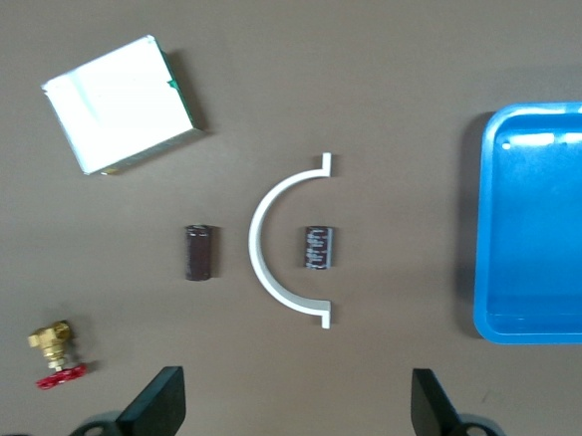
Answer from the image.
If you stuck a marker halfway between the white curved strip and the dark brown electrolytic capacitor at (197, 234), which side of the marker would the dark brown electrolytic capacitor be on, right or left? left
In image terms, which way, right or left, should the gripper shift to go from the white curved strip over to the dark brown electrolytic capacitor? left
